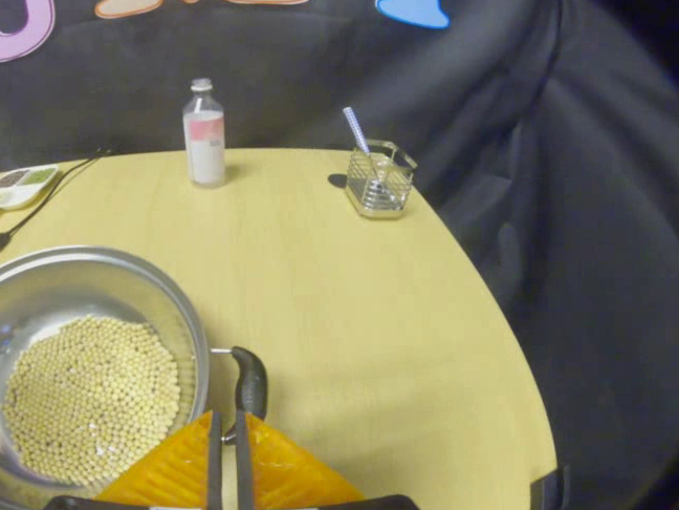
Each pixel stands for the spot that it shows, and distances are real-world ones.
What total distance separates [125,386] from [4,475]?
0.15 m

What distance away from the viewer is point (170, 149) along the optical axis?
0.62 meters

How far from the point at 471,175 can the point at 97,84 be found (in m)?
0.89

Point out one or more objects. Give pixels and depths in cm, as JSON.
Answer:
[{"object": "yellow table", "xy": [355, 311], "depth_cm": 36.5}, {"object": "steel pot", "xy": [62, 375], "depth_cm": 21.1}]

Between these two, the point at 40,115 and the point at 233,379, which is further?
the point at 40,115

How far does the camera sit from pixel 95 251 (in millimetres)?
241

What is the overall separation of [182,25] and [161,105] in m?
0.20

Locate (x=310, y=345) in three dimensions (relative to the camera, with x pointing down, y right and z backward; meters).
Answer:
(0.099, -0.025, -0.317)

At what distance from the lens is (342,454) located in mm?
234

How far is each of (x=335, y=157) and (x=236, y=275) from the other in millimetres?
427

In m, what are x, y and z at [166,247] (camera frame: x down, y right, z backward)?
(-0.014, -0.216, -0.384)

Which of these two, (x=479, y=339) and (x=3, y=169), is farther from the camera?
(x=3, y=169)

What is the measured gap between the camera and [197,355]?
0.681 feet

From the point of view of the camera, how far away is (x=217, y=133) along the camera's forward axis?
46.1 cm

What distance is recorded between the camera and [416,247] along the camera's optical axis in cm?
48.4

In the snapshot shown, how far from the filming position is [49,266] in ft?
0.73

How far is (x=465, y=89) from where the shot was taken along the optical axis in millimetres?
633

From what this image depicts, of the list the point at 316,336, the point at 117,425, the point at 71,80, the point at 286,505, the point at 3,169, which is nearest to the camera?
the point at 286,505
